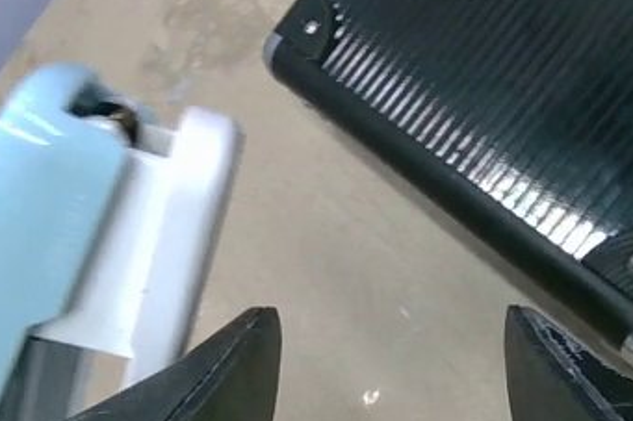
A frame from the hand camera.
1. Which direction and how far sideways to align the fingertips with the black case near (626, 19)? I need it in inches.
right: 3.0 inches
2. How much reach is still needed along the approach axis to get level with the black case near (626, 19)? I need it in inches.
4.7 inches
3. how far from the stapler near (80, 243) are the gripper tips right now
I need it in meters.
0.062 meters
